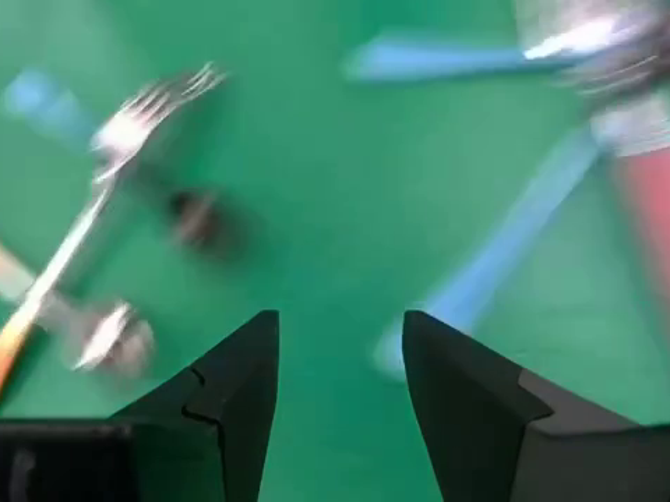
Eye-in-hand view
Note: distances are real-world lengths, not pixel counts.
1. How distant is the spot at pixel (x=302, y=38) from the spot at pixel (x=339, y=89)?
3.5 cm
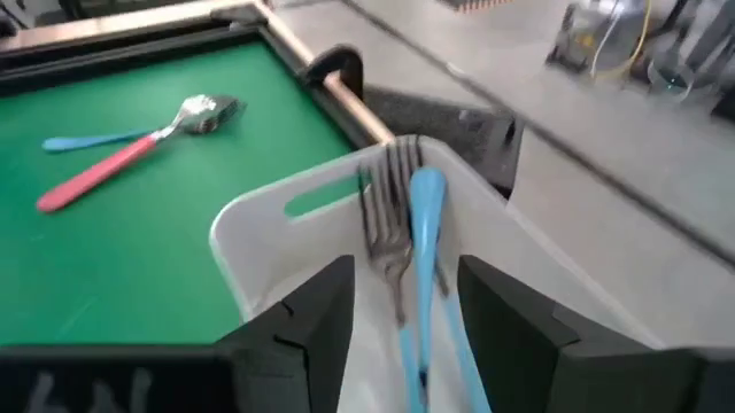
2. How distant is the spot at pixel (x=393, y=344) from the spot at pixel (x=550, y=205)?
146.2 cm
